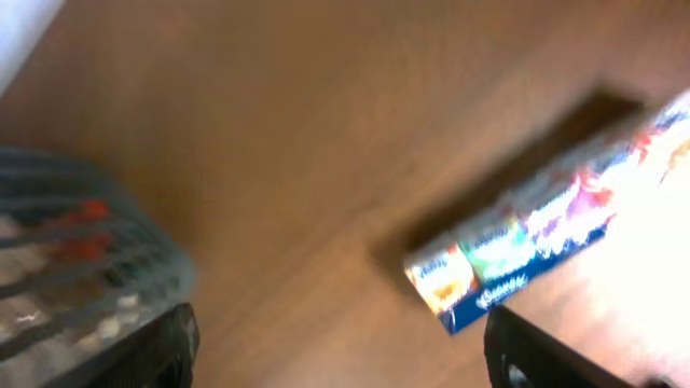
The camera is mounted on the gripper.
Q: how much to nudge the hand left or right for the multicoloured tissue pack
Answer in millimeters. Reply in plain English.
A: The lateral move that lines the hand up with the multicoloured tissue pack is 162 mm to the right.
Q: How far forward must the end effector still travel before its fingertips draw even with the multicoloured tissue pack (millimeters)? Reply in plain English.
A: The multicoloured tissue pack lies ahead of the gripper tips, along the gripper axis, by 172 mm.
